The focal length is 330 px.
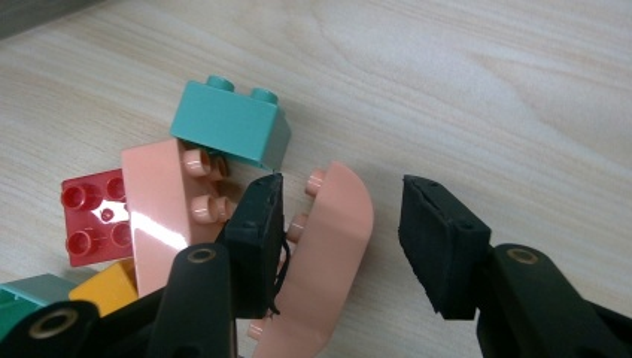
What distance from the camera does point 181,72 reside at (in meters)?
0.139

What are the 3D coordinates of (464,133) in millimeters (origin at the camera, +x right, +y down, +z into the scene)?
(59, -18, 128)

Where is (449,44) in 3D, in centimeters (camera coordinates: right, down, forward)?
(5.5, -5.5, 13.2)

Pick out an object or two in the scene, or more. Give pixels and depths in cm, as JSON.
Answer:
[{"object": "teal brick", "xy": [231, 123], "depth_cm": 10.2}, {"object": "curved pink brick", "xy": [328, 261], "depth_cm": 8.6}]

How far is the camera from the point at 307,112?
13.3cm

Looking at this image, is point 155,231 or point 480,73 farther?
point 480,73

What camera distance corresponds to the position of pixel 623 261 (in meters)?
0.120

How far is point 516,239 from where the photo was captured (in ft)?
0.405

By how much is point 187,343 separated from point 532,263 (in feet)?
0.211

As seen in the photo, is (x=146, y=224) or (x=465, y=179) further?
(x=465, y=179)

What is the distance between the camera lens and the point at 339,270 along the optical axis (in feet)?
0.282

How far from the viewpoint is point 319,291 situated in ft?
0.279

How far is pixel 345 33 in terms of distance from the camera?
136 millimetres

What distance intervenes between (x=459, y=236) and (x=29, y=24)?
7.64 inches

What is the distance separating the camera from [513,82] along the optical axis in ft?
0.424

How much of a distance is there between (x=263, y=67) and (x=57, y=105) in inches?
3.63

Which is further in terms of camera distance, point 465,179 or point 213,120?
point 465,179

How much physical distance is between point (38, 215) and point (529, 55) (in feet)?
0.704
